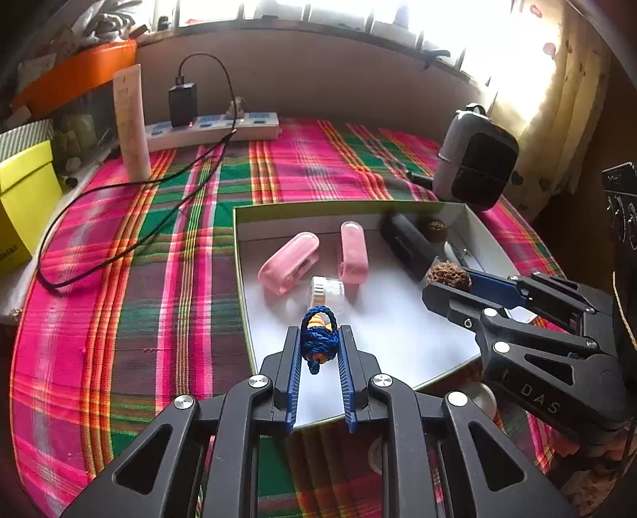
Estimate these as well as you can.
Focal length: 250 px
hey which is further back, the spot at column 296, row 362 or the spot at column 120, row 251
Between the spot at column 120, row 251 and the spot at column 296, row 362, the one that lies farther from the camera is the spot at column 120, row 251.

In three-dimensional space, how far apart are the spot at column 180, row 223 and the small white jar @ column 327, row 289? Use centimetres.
Measured in 3D, the distance from the spot at column 180, row 223 to the small white jar @ column 327, row 289 is 15.0 cm.

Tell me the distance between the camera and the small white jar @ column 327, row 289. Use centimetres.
Looking through the camera, the small white jar @ column 327, row 289 is about 14.5 cm away.

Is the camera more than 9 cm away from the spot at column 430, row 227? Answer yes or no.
Yes

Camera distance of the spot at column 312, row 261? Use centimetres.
The distance between the camera and the spot at column 312, row 261 comes out to 17.9 cm.

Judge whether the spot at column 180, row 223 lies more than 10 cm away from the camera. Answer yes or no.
Yes

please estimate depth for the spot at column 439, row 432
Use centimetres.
Looking through the camera, the spot at column 439, row 432 is about 5.9 cm away.

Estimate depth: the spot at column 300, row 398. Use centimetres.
From the viewpoint of this photo, the spot at column 300, row 398 is 12.7 cm away.

